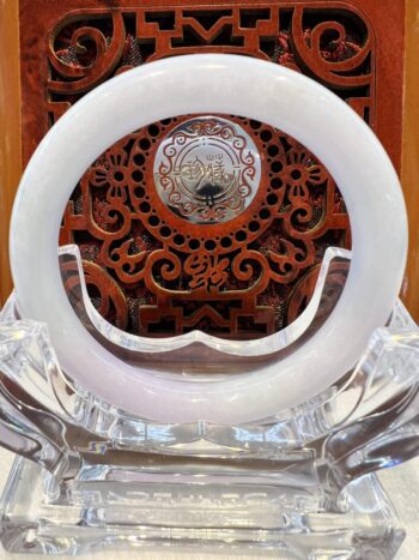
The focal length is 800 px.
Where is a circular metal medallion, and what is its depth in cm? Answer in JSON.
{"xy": [207, 169], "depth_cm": 21.7}
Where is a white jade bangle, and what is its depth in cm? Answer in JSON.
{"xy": [212, 97], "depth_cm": 14.8}
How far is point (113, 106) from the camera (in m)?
0.148
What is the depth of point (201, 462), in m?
0.141
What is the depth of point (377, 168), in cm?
14.7
